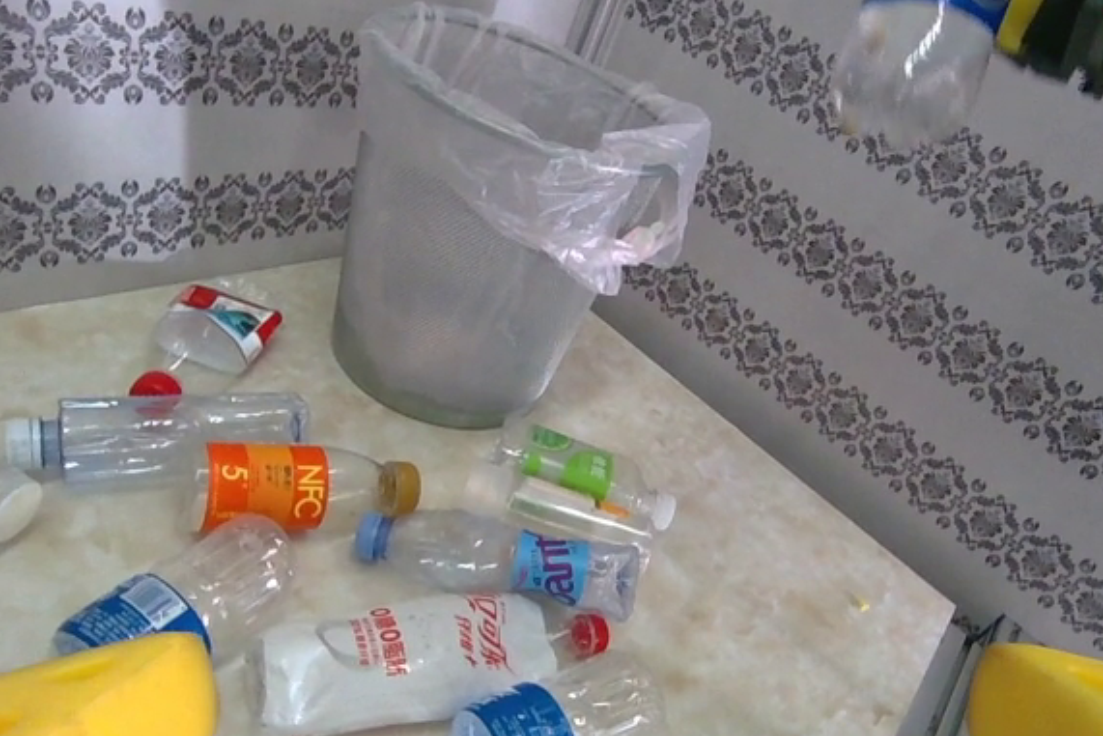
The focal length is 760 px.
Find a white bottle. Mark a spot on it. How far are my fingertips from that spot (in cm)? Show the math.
Where the fingertips would meet: pixel (592, 677), depth ≈ 9.4 cm
White bottle: pixel (408, 663), depth ≈ 44.7 cm
Ahead = object depth - fingertip depth = 44.7 - 9.4 = 35.3 cm
Right of the fingertips ≈ -10.5 cm
Down from the fingertips ≈ 12.1 cm
Distance = sqrt(ahead^2 + right^2 + down^2) = sqrt(35.3^2 + (-10.5)^2 + 12.1^2) = 38.8 cm
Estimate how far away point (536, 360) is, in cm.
67.9
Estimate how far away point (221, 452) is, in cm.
48.2
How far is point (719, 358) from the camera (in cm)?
90.4
